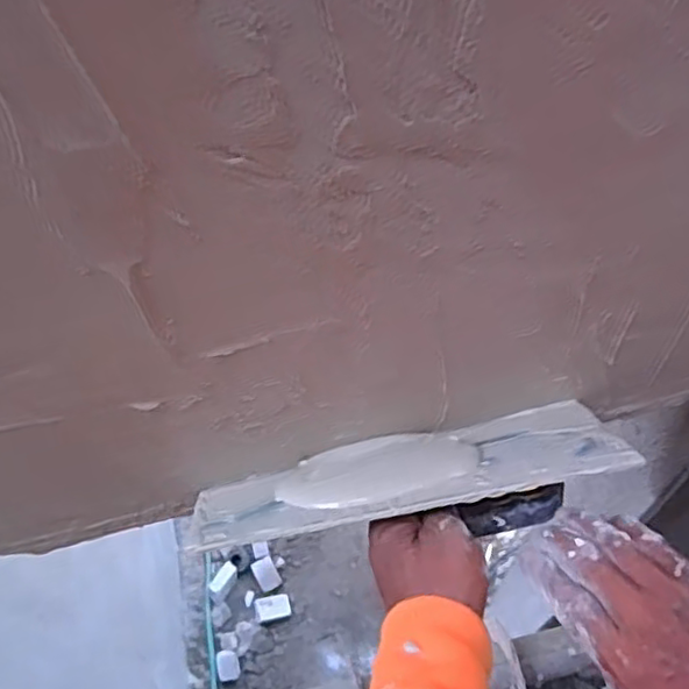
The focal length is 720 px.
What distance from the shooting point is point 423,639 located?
1.273ft

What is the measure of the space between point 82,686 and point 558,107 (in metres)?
1.509

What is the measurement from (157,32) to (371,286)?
0.547 ft

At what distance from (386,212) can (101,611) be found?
155.8 centimetres

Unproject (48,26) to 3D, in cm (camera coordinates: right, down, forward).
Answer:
(-9.1, -9.8, 22.3)

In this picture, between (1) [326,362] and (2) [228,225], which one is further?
(1) [326,362]

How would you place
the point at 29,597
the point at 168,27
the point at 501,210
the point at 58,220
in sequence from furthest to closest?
1. the point at 29,597
2. the point at 501,210
3. the point at 58,220
4. the point at 168,27

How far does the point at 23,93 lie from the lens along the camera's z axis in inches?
9.40

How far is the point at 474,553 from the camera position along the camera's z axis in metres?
0.421

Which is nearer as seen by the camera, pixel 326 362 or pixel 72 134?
pixel 72 134

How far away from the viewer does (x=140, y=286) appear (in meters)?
0.328

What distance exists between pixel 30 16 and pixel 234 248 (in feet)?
0.417

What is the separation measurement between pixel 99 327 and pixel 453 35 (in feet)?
0.688

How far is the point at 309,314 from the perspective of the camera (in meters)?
0.376

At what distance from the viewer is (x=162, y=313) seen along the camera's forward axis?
0.348 m

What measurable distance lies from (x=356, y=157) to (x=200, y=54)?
76 millimetres

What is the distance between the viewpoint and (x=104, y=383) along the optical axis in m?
0.387

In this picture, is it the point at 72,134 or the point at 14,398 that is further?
the point at 14,398

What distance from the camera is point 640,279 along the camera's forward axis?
1.361ft

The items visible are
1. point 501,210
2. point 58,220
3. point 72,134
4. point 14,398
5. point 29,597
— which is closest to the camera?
point 72,134

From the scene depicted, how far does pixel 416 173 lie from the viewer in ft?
1.010

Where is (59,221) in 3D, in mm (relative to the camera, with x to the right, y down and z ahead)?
(-112, -48, 287)

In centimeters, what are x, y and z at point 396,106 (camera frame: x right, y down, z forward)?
(2.0, -9.2, 27.6)
